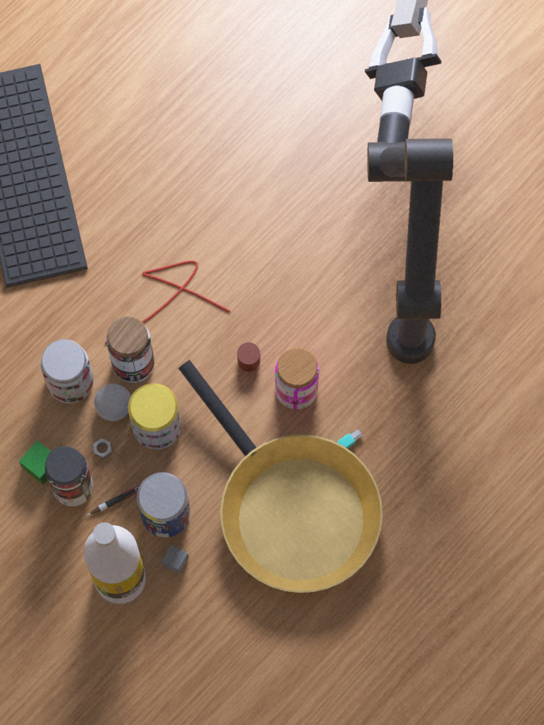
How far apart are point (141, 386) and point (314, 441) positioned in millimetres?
274

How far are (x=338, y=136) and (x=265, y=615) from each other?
778mm

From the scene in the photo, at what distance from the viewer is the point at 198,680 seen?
9.917ft

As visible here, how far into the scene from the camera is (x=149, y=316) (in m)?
3.19

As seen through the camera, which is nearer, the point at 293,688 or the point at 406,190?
the point at 293,688

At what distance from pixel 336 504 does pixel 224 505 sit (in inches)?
6.70

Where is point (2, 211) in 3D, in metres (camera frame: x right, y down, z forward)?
(-0.422, -0.237, 3.232)

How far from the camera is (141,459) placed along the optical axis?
3124mm

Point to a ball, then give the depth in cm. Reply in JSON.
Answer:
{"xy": [112, 402], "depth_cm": 309.3}

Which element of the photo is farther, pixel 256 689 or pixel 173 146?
pixel 173 146

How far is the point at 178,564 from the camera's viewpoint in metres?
3.04

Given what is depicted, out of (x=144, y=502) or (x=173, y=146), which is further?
(x=173, y=146)

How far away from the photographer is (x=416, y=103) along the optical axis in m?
3.30

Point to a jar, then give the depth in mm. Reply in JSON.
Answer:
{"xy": [297, 378], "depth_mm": 3039}

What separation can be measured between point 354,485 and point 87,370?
435 millimetres

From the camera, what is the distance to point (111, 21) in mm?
3347

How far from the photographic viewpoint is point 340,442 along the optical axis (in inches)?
122.71

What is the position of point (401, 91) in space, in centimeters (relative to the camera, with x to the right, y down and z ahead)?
(18.9, -39.5, 300.9)

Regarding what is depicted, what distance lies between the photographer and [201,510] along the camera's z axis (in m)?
3.10
